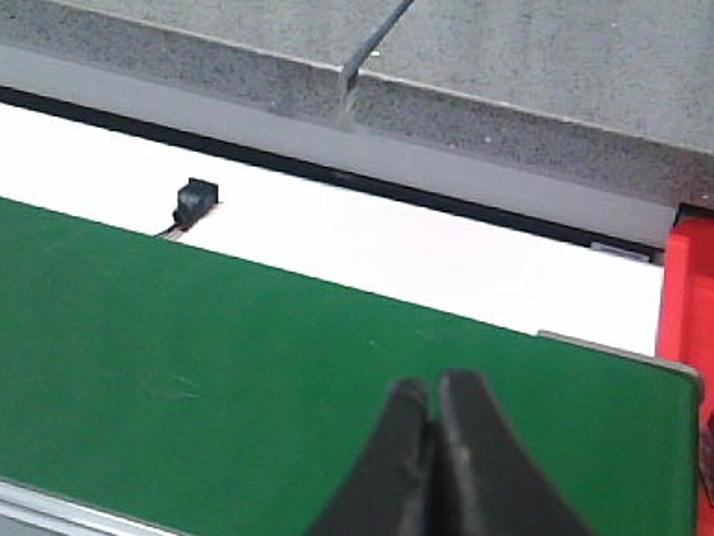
Measured in 3D, the distance from the point at (x=200, y=488) to the point at (x=672, y=108) is 380 millimeters.
The camera is separated from the point at (x=406, y=522) by 83 millimeters.
From the viewpoint of this photo, the point at (x=579, y=250) is 599 millimeters away.
Relative to the camera, the point at (x=672, y=108) sits at a depth of 564 millimeters.
The scene depth at the point at (x=635, y=73) is 601 millimeters.
The point at (x=381, y=487) sits 89 millimeters from the camera.
Of the two, the point at (x=428, y=193) and the point at (x=200, y=488), the one nearest the camera is the point at (x=200, y=488).
The point at (x=635, y=73) lies at a distance from the point at (x=381, y=487) of about 567 millimeters.
